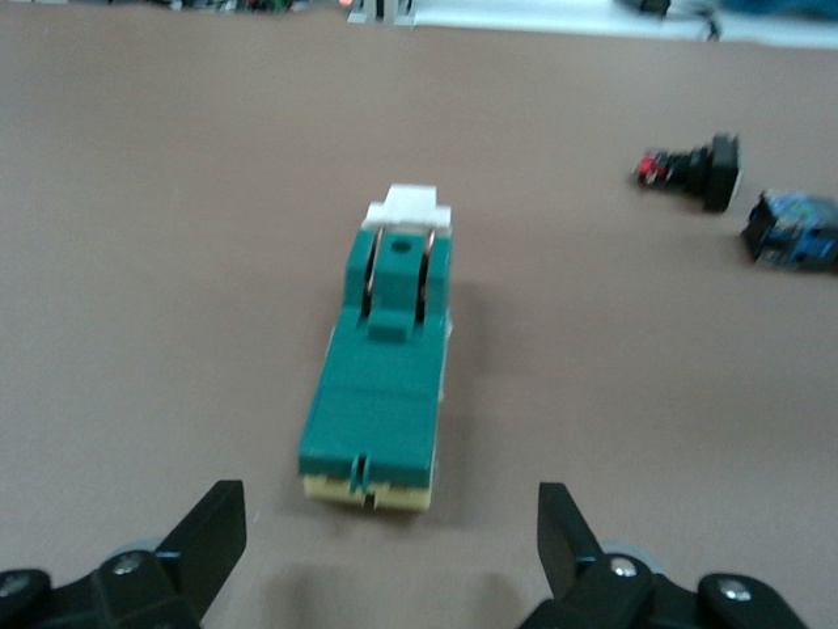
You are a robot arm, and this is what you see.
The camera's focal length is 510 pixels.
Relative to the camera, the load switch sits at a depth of 184 mm.
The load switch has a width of 44 mm.
